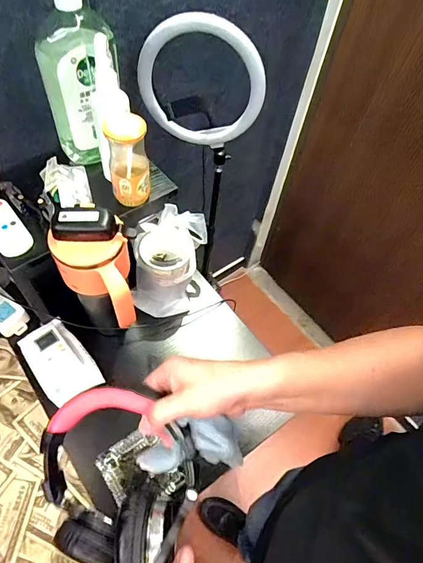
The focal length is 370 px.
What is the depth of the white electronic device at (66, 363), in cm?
62.7
